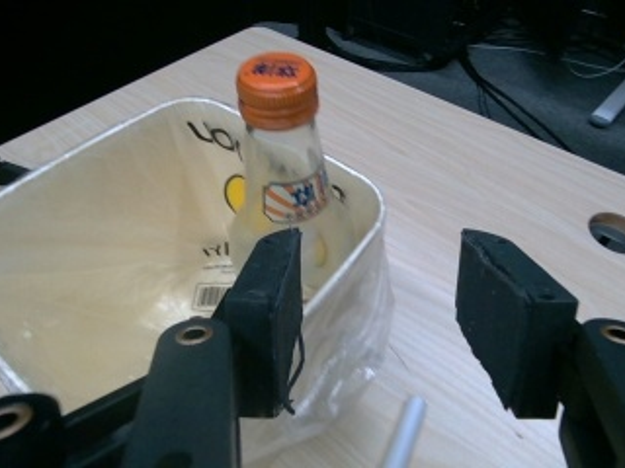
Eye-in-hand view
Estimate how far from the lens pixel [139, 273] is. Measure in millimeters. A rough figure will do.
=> 296
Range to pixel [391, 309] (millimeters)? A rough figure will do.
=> 225
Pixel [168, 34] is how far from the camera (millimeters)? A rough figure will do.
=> 1280
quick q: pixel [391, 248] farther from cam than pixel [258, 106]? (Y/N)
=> Y
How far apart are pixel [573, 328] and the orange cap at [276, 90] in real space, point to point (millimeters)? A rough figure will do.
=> 108
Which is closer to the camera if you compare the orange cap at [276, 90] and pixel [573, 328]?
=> pixel [573, 328]
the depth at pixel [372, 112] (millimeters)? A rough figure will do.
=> 484
